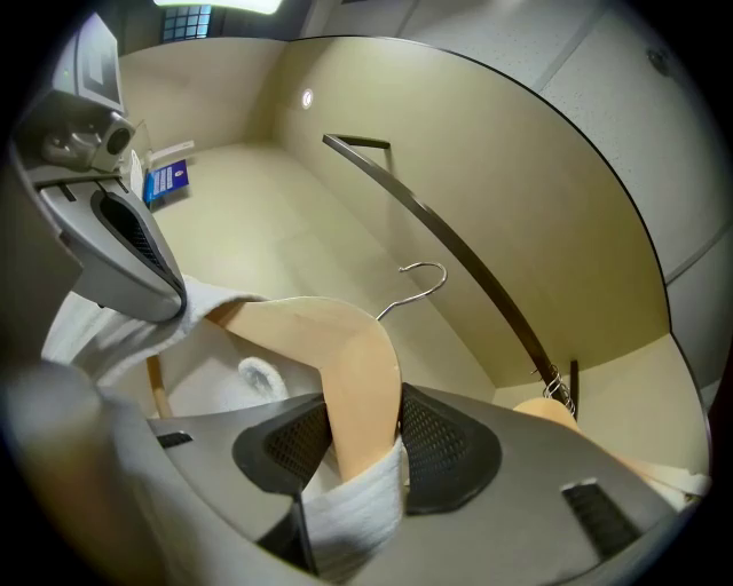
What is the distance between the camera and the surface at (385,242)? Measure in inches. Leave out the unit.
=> 22.5
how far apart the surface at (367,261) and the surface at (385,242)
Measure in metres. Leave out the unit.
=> 0.108
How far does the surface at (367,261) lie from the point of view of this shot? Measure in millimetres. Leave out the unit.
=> 531
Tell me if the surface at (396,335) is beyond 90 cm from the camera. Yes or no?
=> No
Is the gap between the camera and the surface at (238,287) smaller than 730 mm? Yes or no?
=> Yes
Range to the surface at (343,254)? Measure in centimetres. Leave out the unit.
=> 51.0
